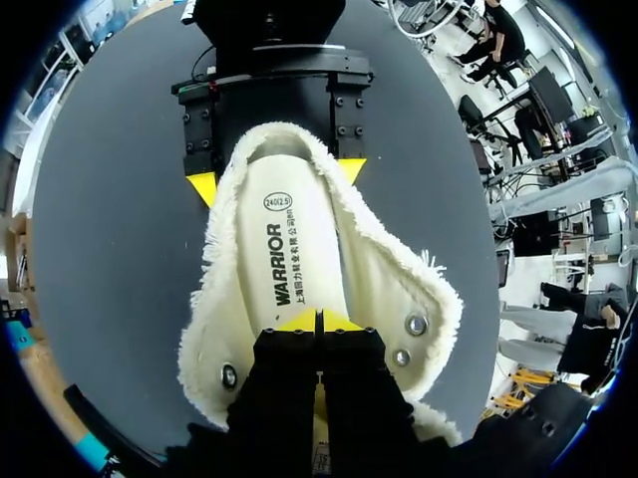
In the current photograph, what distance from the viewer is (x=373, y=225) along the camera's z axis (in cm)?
10.1

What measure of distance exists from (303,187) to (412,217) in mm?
106

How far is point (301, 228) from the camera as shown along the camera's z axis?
12.5 cm

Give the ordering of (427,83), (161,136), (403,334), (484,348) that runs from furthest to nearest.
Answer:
(427,83) > (484,348) > (161,136) > (403,334)

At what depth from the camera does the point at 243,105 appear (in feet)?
0.51

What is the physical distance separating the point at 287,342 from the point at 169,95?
24.4 cm

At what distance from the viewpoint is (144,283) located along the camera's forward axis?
0.12 meters

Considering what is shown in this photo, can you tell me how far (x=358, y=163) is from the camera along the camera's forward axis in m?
0.13

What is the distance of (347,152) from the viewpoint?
0.13 m

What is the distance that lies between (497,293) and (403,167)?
0.705ft

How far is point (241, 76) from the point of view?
96 millimetres

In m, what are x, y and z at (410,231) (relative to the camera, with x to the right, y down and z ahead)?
(0.078, -0.002, 0.174)

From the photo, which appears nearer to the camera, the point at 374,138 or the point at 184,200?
the point at 184,200

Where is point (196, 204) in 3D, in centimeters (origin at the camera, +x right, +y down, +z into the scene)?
(-9.4, -2.2, 13.9)

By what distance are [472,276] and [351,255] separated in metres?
0.17

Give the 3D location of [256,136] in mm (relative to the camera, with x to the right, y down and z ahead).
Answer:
(-37, -56, 108)

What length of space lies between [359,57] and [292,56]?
0.04m

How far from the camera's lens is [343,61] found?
0.316 ft

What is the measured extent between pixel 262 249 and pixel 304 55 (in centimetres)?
12.3

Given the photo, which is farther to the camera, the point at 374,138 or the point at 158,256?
the point at 374,138

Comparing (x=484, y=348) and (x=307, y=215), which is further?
(x=484, y=348)

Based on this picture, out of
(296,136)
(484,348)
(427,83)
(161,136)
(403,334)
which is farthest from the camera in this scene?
(427,83)

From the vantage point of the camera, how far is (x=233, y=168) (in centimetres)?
10.2
